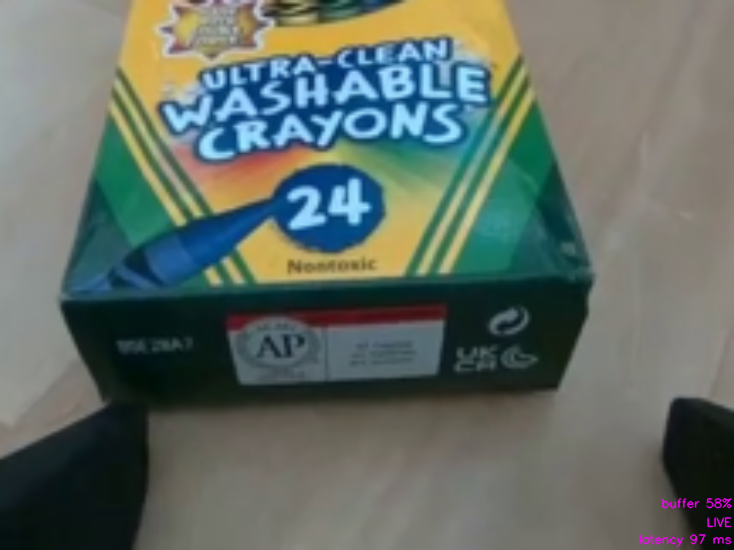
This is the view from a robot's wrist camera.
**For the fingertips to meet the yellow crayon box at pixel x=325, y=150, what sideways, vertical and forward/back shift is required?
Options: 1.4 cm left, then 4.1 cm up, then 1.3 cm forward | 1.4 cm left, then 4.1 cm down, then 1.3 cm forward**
1.4 cm left, then 4.1 cm up, then 1.3 cm forward

